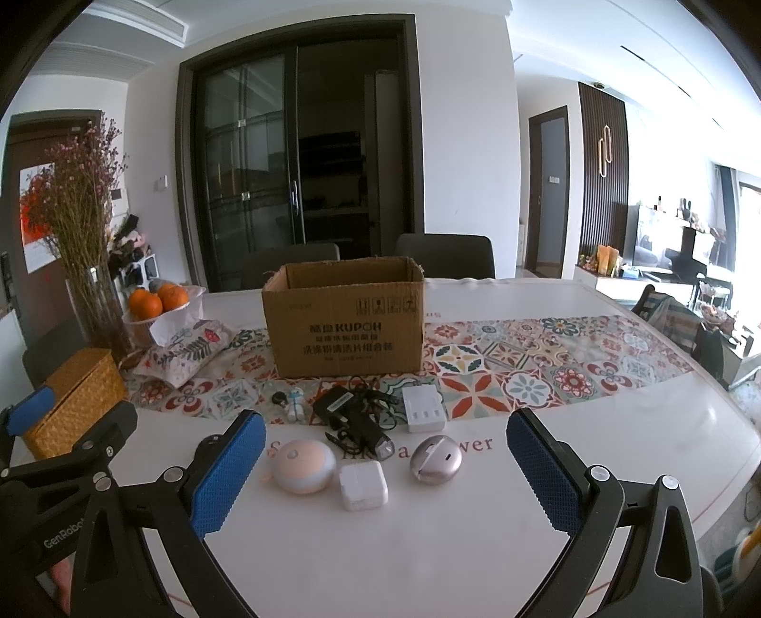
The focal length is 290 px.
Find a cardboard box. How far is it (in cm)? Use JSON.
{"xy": [350, 316], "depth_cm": 40.8}
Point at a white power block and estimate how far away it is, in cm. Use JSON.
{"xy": [424, 408], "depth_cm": 36.7}
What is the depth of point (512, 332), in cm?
57.4
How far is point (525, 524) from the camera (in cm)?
21.7
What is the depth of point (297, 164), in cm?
151.3
